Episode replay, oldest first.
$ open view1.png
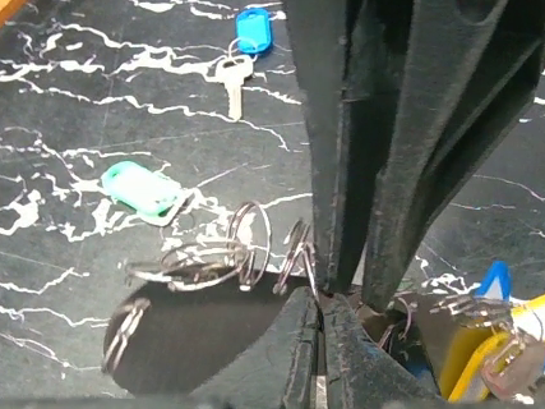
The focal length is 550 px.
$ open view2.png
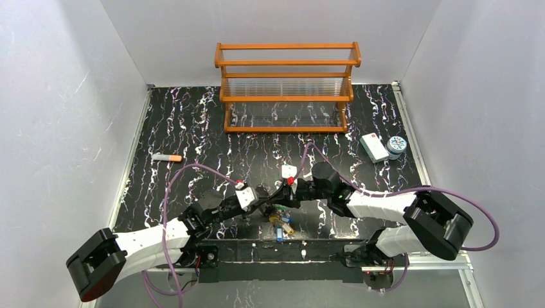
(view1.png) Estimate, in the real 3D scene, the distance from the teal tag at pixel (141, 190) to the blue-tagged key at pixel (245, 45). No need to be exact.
12 cm.
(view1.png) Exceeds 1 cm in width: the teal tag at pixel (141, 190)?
Yes.
